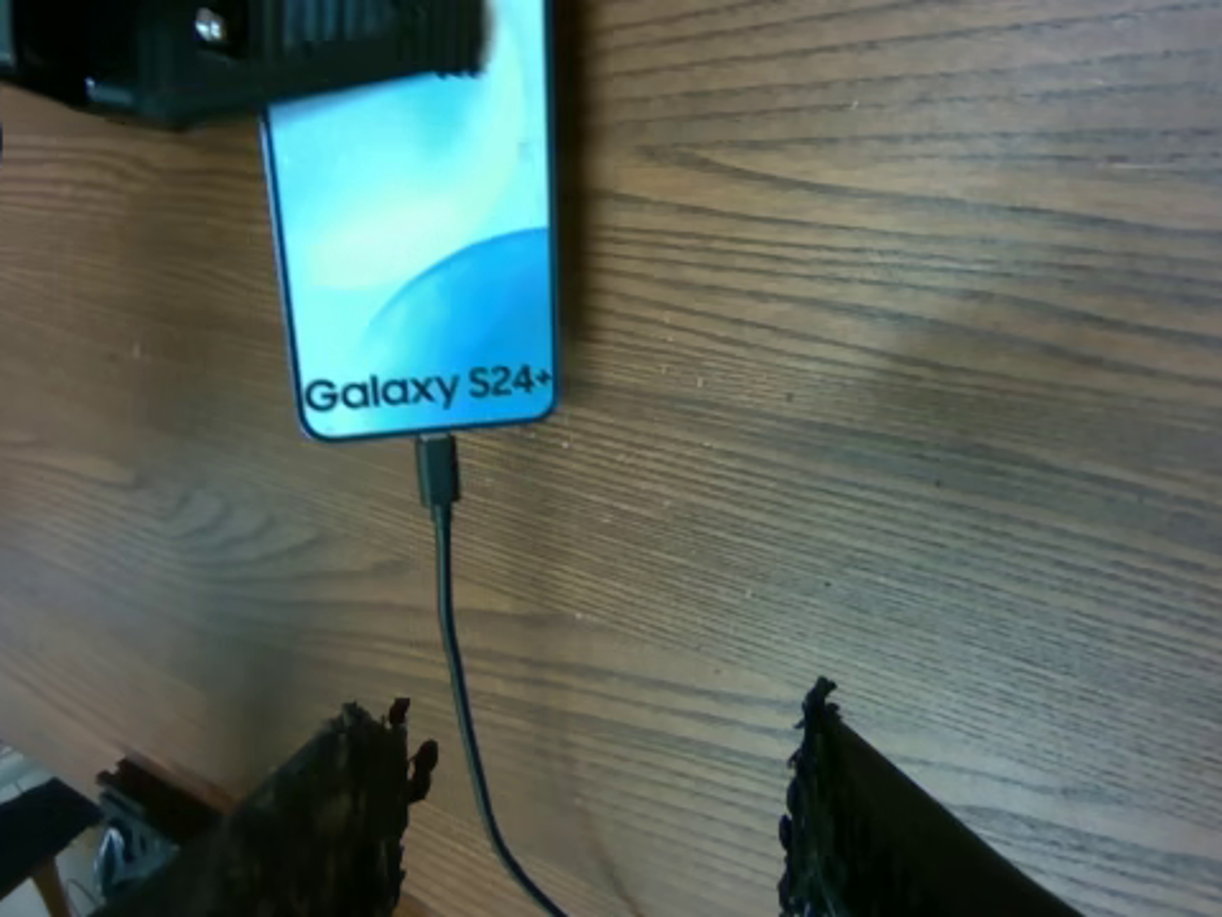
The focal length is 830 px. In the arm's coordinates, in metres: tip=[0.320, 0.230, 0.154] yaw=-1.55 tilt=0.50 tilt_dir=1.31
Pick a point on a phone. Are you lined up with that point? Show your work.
Phone: pixel (413, 169)
Going straight down, the gripper lands at: (882, 431)
Error right in the image ≈ -0.117 m
Error up in the image ≈ 0.069 m
Image right, in the arm's axes = (cos(yaw), sin(yaw)) = (cos(-1.55), sin(-1.55)) = (0.021, -1.000)
Image up, in the arm's axes = (-sin(yaw), cos(yaw)) = (1.000, 0.021)
Move = error right * image right + error up * image up = -0.117 * (0.021, -1.000) + 0.069 * (1.000, 0.021) = (0.067, 0.118) m
Goal = tip + move = (0.320, 0.230) + (0.067, 0.118) = (0.387, 0.348) m
Distance to move = sqrt(0.067^2 + 0.118^2) = 0.136 m
Lined up (within 0.02 m)? 0.136 >= 0.02, so no
